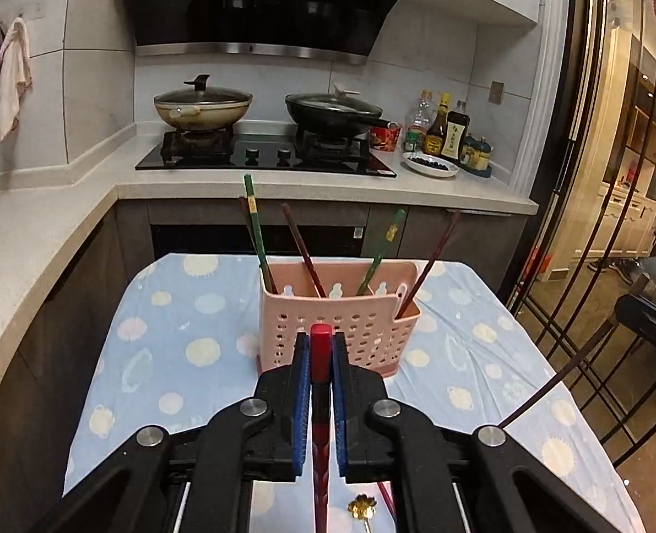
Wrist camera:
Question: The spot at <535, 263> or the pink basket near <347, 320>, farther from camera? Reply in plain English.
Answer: Looking at the spot at <535, 263> and the pink basket near <347, 320>, the one further back is the spot at <535, 263>.

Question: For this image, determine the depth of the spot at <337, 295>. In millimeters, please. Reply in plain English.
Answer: In this image, the depth of the spot at <337, 295> is roughly 405 mm.

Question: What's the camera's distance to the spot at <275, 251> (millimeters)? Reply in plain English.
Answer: The spot at <275, 251> is at a depth of 929 mm.

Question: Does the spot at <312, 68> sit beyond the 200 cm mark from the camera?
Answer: no

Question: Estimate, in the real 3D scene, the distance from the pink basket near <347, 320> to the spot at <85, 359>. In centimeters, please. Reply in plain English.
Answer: In the real scene, the pink basket near <347, 320> and the spot at <85, 359> are separated by 57.8 cm, point to point.

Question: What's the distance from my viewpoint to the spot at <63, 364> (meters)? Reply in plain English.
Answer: From where the picture was taken, the spot at <63, 364> is about 0.456 m away.

